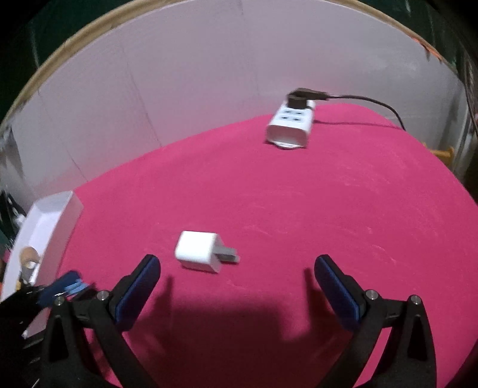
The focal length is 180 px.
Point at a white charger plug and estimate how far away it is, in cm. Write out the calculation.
Pixel: (198, 250)
Endpoints: (175, 247), (238, 256)
Size in pixels = sqrt((238 - 175)**2 + (256 - 247)**2) = 64 px
True size ~ 4.7 cm
Depth = focal length * true size / size in pixels = 180 * 4.7 / 64 = 13.2 cm
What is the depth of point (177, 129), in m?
0.291
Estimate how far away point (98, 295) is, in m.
0.061
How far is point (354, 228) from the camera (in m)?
0.135
